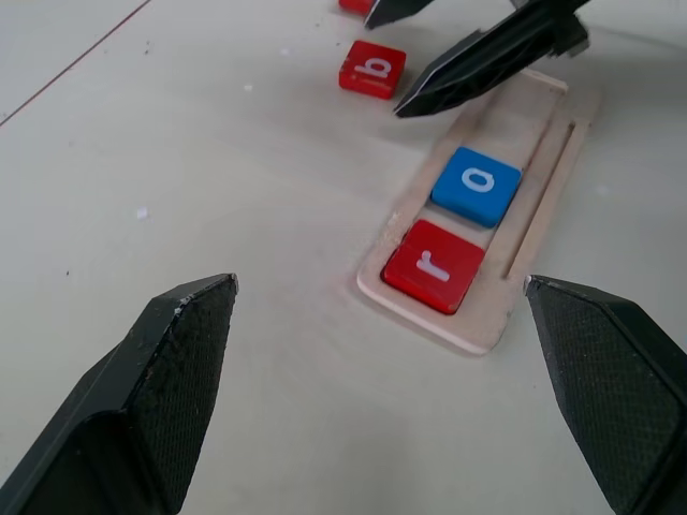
lens-to-pixel 335,266 distance (millimeters)	179
pixel 466,63 → pixel 309,26 length (millimeters)	123
line length pixel 505,63 to pixel 335,266 (millimeters)	119
distance camera to pixel 505,63 (millimeters)	189
